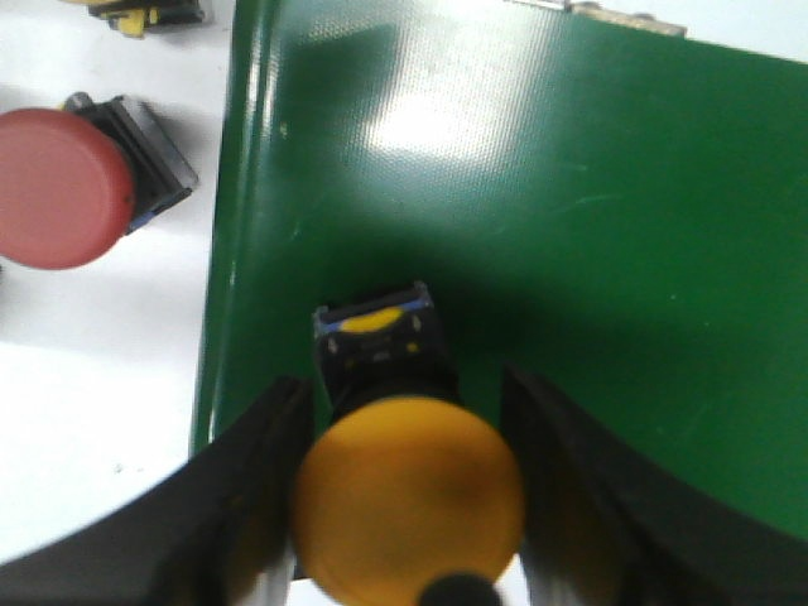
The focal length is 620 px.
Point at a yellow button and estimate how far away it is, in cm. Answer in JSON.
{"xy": [408, 499], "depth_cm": 10.0}
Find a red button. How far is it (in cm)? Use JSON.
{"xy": [66, 177], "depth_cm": 14.5}
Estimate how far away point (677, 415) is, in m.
0.187
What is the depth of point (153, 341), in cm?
23.5
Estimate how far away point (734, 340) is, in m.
0.182
